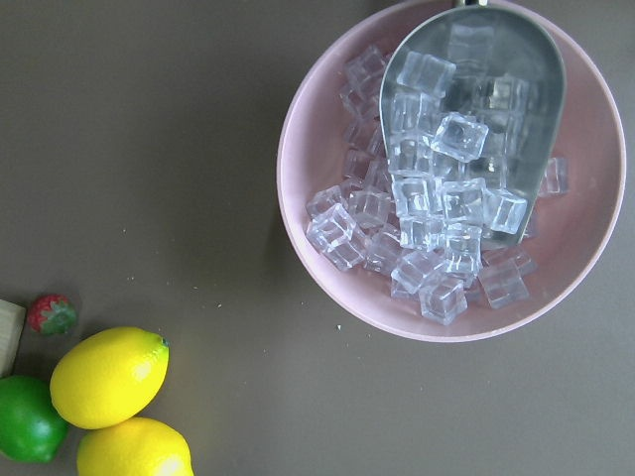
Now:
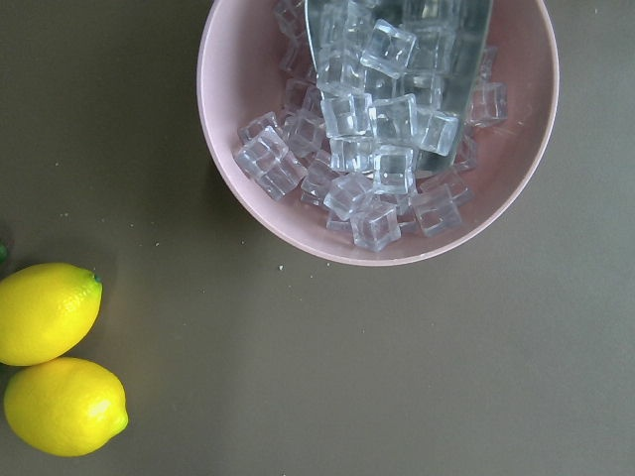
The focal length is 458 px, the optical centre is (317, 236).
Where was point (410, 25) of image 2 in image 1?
[479, 113]
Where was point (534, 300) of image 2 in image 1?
[591, 359]
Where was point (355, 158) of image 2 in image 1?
[426, 237]
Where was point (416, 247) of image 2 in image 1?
[484, 320]
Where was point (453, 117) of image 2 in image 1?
[522, 199]
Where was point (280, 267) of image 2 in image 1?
[338, 326]
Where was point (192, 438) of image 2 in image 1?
out of view
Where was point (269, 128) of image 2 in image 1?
[339, 206]
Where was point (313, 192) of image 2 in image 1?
[376, 262]
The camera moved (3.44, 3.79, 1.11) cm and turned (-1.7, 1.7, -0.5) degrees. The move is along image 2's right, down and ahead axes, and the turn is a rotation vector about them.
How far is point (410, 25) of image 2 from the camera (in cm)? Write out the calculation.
Match in image 1: (479, 113)
Lens distortion: small
With the camera's turn undone = (479, 113) rotated by (1.7, -1.7, 0.5) degrees = (466, 101)
Disparity in y = 101 − 25 = 76 px
Pixels from centre = 101 − 236 = -135 px
Depth = (focal length × move down − pixels from centre × move ahead) ÷ disparity = (458 × 3.79 − (-135) × 1.11) ÷ 76 = (1735.82 − (-149.85)) ÷ 76 = 1885.67 ÷ 76 = 24.8 cm
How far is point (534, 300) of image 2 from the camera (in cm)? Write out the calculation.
Match in image 1: (591, 359)
Lens distortion: small
With the camera's turn undone = (591, 359) rotated by (1.7, -1.7, 0.5) degrees = (570, 345)
Disparity in y = 345 − 300 = 45 px
Pixels from centre = 345 − 236 = 109 px
Depth = (focal length × move down − pixels from centre × move ahead) ÷ disparity = (458 × 3.79 − 109 × 1.11) ÷ 45 = (1735.82 − 120.99) ÷ 45 = 1614.83 ÷ 45 = 35.9 cm
